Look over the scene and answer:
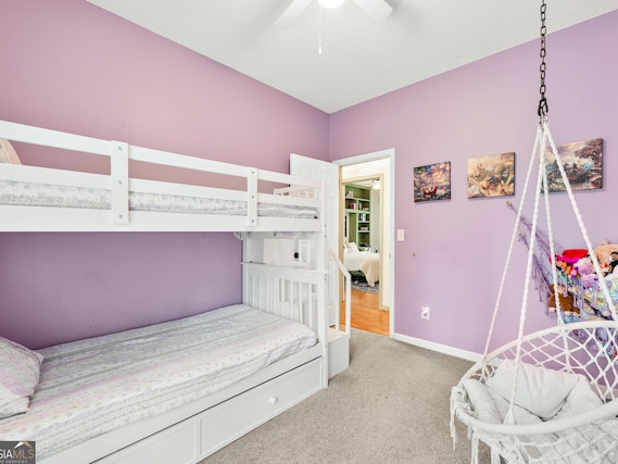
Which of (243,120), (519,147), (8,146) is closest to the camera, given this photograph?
(8,146)

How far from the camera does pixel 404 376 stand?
2.31 m

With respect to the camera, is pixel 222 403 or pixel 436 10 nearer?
pixel 222 403

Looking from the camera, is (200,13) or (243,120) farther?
(243,120)

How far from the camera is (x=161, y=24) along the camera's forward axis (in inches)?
83.8

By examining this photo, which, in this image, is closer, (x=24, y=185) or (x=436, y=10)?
(x=24, y=185)

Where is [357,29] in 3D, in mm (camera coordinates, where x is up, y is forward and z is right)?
(1511, 2117, 367)

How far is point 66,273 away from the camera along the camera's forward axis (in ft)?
6.09

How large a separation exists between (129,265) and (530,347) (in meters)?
3.10

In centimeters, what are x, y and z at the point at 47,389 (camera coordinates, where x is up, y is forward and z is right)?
(-70, 127, -115)

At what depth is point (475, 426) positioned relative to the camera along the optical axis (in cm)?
106

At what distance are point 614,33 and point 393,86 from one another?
1.60 m

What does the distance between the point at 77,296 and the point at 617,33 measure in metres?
4.03

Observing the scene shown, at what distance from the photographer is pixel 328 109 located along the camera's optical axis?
3553 mm

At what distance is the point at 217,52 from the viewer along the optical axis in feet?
8.06

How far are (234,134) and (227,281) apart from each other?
1389mm

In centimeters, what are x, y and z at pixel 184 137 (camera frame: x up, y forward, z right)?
(79, 238, -104)

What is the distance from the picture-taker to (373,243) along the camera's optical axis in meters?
7.82

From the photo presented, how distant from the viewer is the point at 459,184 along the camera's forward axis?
2608mm

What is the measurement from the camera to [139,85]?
215 centimetres

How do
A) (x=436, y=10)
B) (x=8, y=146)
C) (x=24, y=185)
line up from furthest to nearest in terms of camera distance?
(x=436, y=10) → (x=8, y=146) → (x=24, y=185)

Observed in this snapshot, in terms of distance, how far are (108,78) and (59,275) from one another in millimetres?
1368

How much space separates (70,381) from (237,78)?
260cm
